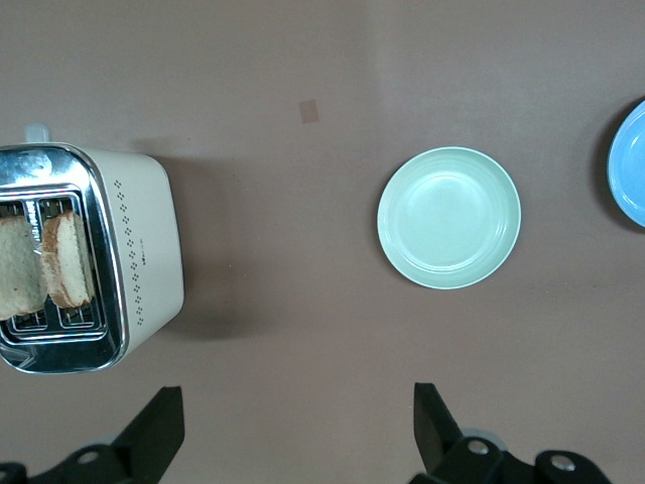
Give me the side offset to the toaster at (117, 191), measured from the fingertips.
Left 21.9 centimetres
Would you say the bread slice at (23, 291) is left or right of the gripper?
Left
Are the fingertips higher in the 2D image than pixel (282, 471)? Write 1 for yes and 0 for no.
1
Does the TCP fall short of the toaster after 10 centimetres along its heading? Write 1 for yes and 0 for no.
1
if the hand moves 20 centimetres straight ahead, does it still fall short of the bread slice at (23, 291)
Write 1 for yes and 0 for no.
1
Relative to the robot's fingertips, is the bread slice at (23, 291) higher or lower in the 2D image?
Higher
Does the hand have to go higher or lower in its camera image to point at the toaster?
Up
